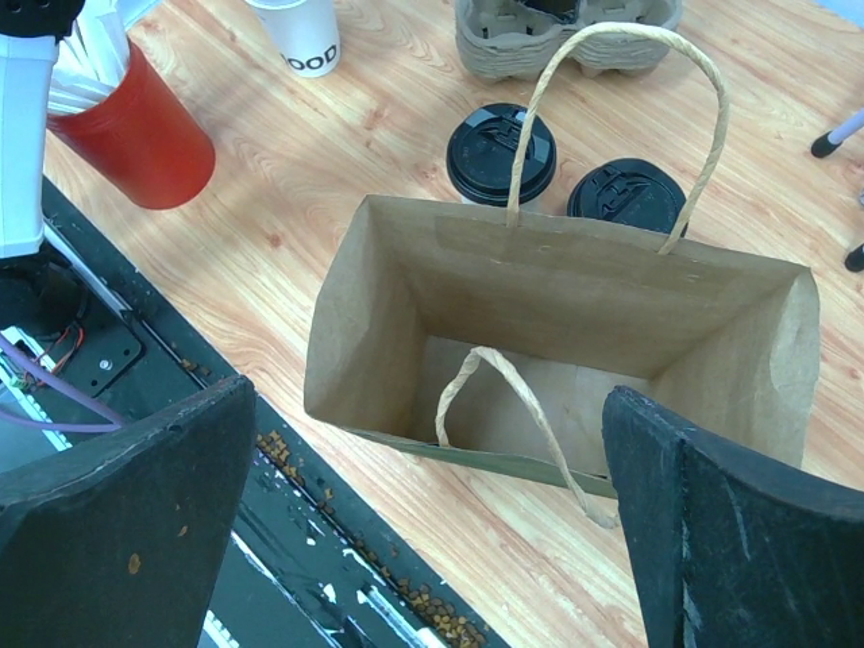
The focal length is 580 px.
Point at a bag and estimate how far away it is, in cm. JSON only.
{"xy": [597, 304], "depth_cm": 35.7}
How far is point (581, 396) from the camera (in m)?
0.516
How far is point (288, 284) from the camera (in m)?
0.569
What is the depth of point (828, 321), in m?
0.522
